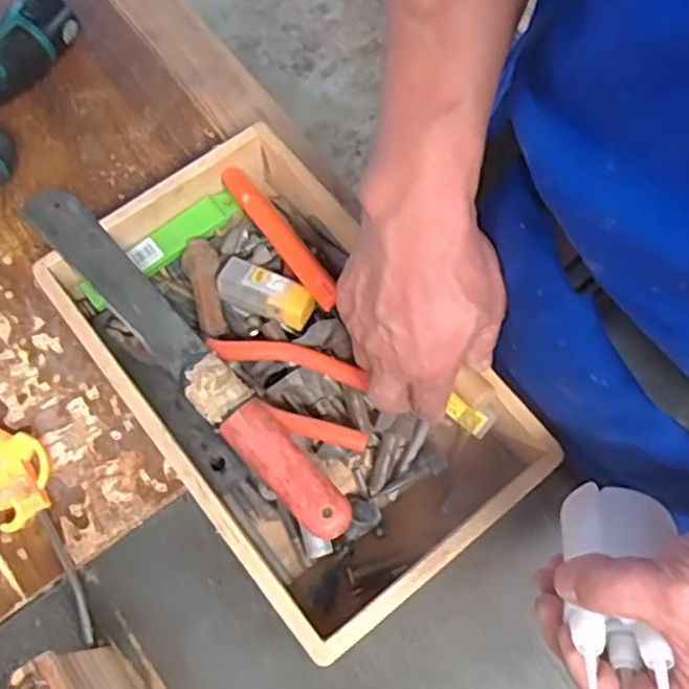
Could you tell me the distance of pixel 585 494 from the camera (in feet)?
1.280

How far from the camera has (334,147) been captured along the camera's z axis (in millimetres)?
1701

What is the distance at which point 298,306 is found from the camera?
0.498 m

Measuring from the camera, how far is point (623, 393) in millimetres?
355

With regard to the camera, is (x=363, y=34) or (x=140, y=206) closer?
(x=140, y=206)

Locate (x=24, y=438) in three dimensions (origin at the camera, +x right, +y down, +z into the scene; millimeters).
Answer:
(-222, 65, 490)

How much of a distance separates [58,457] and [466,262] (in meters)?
0.326

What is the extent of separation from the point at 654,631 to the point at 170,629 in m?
0.298

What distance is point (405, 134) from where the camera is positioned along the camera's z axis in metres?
0.349

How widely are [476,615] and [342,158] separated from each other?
4.464 feet

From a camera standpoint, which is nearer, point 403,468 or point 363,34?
point 403,468

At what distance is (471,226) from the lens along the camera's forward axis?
36.4cm

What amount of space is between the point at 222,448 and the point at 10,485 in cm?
14.4

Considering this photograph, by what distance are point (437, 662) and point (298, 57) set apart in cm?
164.3

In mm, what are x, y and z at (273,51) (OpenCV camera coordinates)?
(-182, -753, 1817)

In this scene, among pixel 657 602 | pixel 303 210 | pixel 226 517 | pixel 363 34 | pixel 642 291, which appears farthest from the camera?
pixel 363 34

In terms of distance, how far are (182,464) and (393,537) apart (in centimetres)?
14.9

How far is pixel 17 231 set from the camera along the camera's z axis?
0.574m

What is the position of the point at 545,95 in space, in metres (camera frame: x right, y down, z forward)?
(0.093, -0.115, 0.328)

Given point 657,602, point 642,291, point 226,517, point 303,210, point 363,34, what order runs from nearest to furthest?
1. point 642,291
2. point 657,602
3. point 226,517
4. point 303,210
5. point 363,34

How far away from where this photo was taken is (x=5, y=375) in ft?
1.739

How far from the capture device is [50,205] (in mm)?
494
